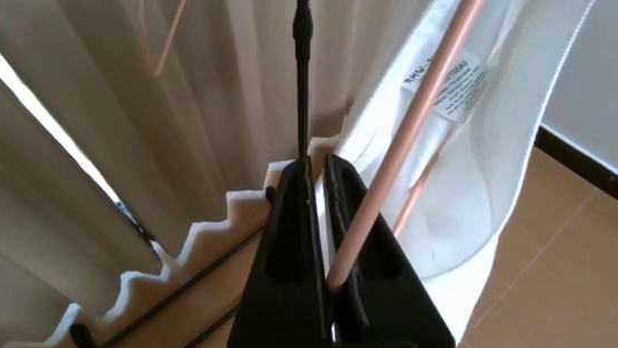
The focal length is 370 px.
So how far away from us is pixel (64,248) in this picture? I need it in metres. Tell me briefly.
Maybe 0.831m.
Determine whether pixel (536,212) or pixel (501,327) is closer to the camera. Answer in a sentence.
That would be pixel (501,327).
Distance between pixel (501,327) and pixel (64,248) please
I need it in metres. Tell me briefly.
~1.212m
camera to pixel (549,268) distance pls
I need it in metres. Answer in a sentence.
I'd estimate 1.181m.
